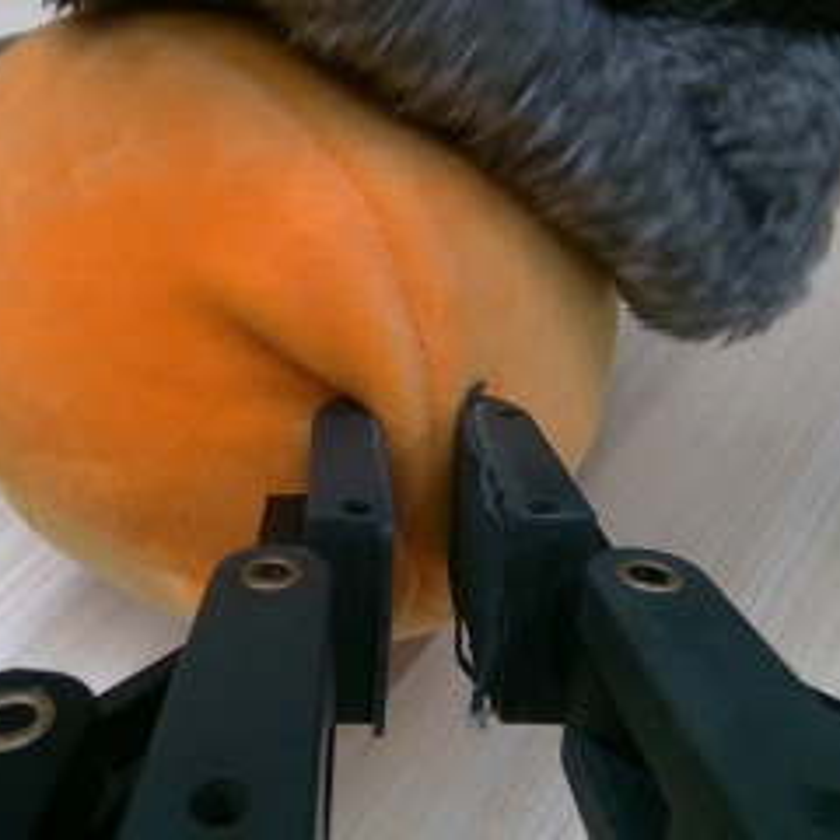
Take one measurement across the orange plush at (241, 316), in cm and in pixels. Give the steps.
Actual size: about 8.1 cm
Opposite edges: (88, 562), (373, 105)
Size in pixels = sqrt((373 - 88)^2 + (562 - 105)^2) = 539 px
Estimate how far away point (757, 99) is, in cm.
10.3
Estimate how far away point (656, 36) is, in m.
0.102
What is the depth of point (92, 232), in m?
0.110
